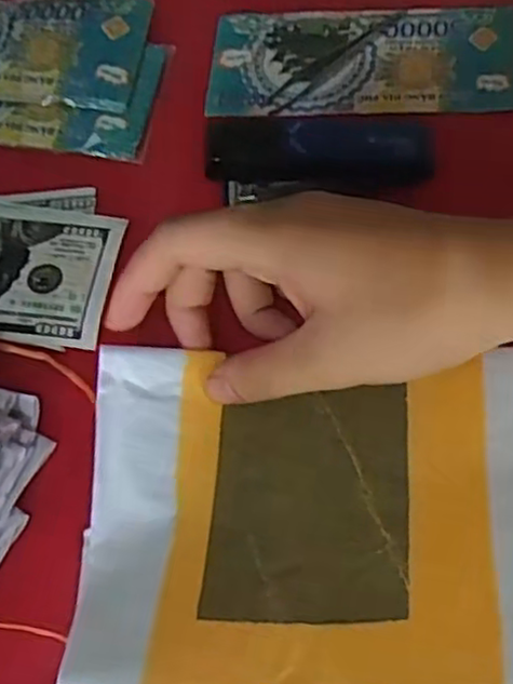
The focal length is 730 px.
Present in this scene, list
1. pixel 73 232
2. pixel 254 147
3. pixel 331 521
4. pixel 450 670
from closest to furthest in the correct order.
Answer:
1. pixel 450 670
2. pixel 331 521
3. pixel 254 147
4. pixel 73 232

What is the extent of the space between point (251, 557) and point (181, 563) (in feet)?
0.08

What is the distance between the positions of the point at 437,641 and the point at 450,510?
44 mm

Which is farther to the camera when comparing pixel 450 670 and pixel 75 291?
pixel 75 291

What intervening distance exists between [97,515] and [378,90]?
22.2 centimetres

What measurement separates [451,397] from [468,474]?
29 millimetres

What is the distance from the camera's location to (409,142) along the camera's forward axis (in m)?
0.30

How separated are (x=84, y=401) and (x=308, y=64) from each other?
188mm

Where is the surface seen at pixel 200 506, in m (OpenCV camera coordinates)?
(-0.019, 0.060, 0.270)

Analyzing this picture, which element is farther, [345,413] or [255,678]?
[345,413]

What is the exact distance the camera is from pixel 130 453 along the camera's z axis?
27.8 centimetres

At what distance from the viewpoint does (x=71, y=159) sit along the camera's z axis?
1.171 ft

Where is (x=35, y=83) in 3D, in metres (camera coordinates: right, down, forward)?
(-0.101, -0.121, 0.365)

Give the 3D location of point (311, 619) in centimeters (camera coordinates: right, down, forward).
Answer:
(1.9, 9.3, 24.0)

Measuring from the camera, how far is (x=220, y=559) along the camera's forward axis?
0.850 feet

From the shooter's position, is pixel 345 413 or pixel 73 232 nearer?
pixel 345 413

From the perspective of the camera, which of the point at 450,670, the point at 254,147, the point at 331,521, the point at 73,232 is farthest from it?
the point at 73,232

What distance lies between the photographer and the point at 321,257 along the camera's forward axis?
0.770 ft

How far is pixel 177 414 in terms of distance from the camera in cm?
28.3

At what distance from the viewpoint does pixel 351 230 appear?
0.23 m

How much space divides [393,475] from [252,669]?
8.0cm

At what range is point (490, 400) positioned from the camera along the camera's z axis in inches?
10.24

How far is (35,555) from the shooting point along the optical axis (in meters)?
0.29
